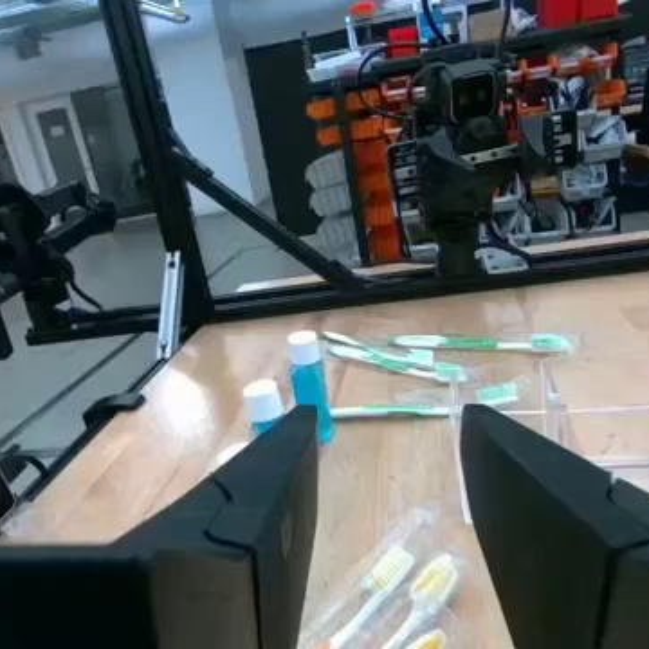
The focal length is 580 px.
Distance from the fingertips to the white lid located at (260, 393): 26.0 cm.
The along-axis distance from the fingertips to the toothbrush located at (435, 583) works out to 14.5 cm.
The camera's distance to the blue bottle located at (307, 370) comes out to 44.1 cm.
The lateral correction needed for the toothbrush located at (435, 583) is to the right.
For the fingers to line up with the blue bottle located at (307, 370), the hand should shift 3.1 cm to the left.
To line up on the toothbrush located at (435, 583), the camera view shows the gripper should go down.
